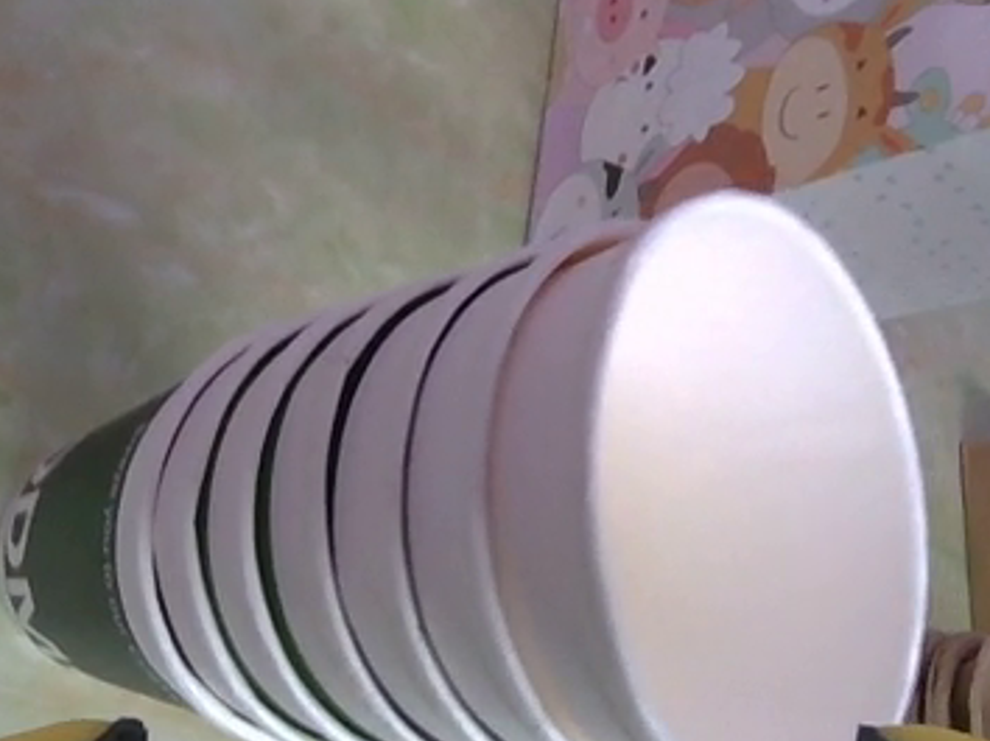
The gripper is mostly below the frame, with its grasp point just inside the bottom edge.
What's the left-right separation from the fingertips to the paper cup near (742, 608) in cm? Round it. Digits only. Positive means right.
+4
Is the paper cup near (742, 608) still farther away than 20 centimetres along the line the tool tip is pointing? Reply YES or NO.
NO
